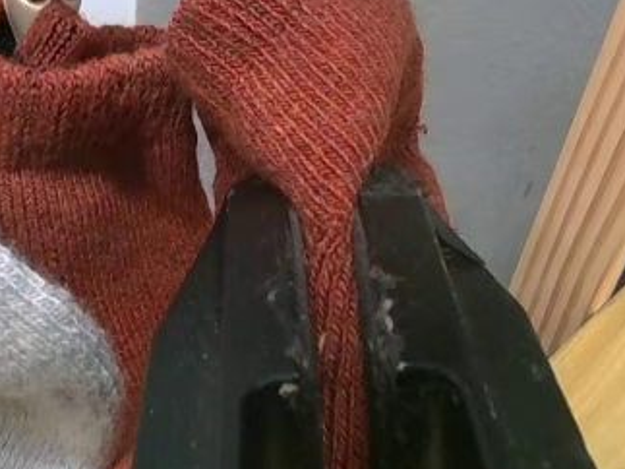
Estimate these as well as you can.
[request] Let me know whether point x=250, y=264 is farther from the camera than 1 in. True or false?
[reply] True
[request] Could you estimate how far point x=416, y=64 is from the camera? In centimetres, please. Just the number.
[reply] 9.9
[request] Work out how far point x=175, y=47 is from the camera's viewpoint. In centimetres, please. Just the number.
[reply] 8.4
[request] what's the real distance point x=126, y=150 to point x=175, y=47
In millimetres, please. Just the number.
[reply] 26
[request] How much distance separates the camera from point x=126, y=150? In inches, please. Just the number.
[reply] 4.1
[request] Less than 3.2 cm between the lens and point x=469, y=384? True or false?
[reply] False
